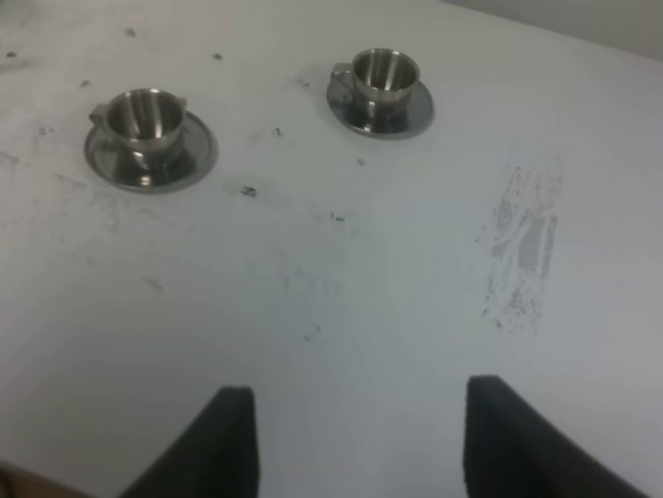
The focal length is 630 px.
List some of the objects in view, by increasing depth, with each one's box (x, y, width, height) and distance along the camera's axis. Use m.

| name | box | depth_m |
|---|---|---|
| stainless steel cup | [90, 88, 96, 82] | 0.479 |
| metal saucer | [85, 112, 133, 82] | 0.489 |
| metal saucer | [326, 73, 108, 66] | 0.551 |
| stainless steel cup | [332, 49, 88, 70] | 0.553 |

